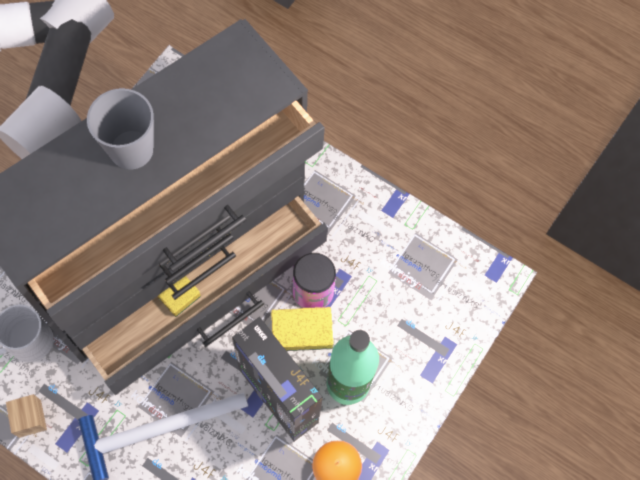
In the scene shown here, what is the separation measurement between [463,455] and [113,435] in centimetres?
123.4

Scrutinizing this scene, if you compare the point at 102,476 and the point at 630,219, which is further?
the point at 630,219

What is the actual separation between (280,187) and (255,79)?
0.255 metres

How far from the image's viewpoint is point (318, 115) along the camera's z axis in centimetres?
291.7

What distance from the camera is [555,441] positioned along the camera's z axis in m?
2.587

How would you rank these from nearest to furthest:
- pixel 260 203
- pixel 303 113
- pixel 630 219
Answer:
1. pixel 303 113
2. pixel 260 203
3. pixel 630 219

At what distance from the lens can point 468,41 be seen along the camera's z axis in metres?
3.026

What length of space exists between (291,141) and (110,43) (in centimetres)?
179.4

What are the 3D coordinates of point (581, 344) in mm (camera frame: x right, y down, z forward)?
(736, 294, 2685)

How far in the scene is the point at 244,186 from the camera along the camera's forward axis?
1353mm

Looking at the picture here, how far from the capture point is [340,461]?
5.080 ft

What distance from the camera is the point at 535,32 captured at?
3.045 metres

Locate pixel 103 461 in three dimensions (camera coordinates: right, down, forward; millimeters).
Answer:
(-361, 370, 1592)

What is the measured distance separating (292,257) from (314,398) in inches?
13.03

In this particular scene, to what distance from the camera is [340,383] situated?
1.522 m

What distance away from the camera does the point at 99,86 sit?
2930 millimetres

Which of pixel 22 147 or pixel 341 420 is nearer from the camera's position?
pixel 22 147
